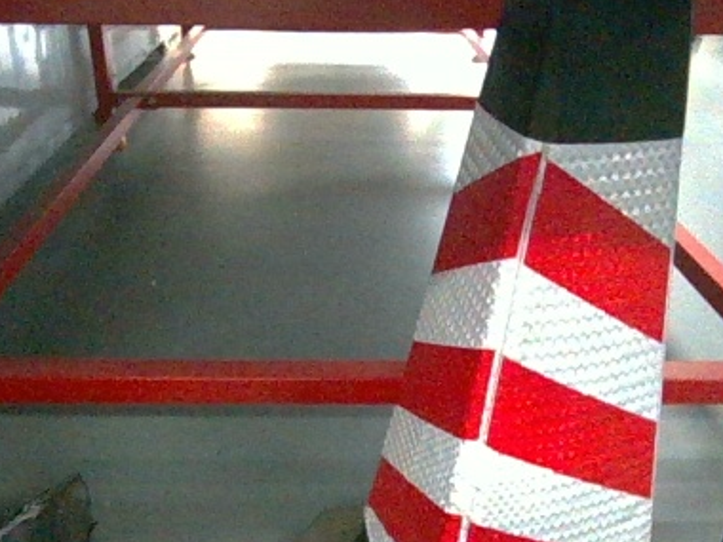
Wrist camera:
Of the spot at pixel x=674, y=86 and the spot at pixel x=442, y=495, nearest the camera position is the spot at pixel x=674, y=86.
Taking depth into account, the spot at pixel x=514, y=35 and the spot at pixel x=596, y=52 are 2.1 inches apart.
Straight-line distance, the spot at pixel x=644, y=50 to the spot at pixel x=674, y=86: 1.2 inches.
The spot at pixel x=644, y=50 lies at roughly 17.9 inches from the camera.
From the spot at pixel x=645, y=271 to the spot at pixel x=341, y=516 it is 18.4 inches.
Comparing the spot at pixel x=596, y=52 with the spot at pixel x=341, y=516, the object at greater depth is the spot at pixel x=341, y=516.
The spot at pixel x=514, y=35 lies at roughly 18.9 inches from the camera.
